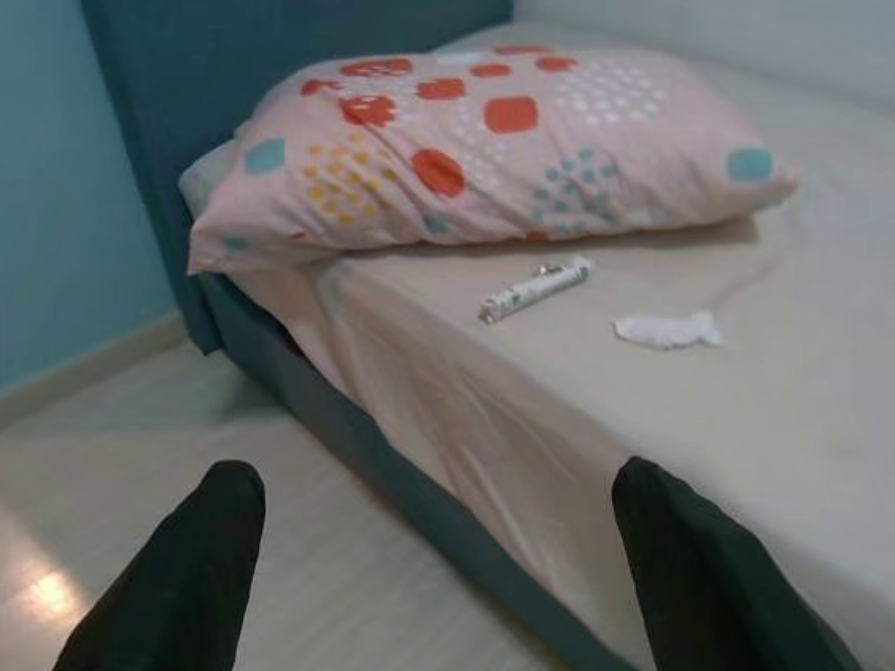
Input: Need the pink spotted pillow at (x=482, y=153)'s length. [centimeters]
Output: About 57.0 cm.
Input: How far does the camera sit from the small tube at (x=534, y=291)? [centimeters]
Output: About 70.4 cm.
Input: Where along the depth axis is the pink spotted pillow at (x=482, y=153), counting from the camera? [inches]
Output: About 27.9 in.
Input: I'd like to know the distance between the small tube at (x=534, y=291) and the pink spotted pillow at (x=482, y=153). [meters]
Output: About 0.162 m.
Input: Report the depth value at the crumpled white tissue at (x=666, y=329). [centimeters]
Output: About 64.4 cm.
